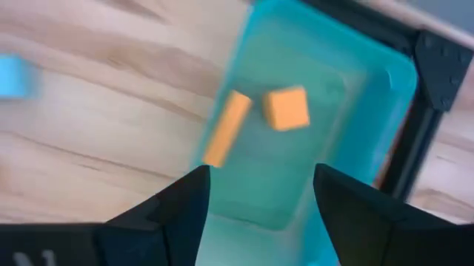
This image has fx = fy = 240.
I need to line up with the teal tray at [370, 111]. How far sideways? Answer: 10.7 centimeters to the right.
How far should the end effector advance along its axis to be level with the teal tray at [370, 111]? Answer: 11.4 centimeters ahead.
